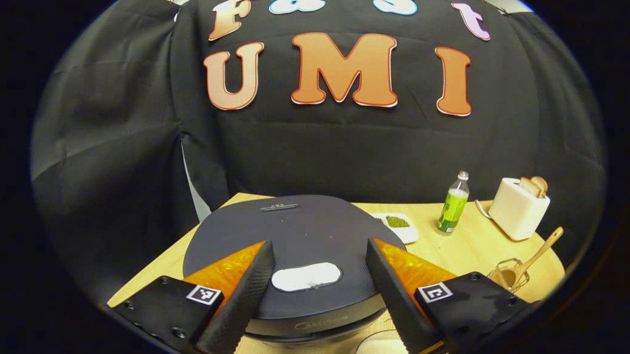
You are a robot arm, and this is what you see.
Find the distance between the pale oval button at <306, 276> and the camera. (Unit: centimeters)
13.2 cm
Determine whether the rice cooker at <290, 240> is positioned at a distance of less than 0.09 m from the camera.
No
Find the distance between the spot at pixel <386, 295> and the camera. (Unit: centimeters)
9.2 cm
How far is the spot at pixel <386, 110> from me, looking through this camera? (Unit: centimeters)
57.5 cm
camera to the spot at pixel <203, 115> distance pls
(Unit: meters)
0.773 m
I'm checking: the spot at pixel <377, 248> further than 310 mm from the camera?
No
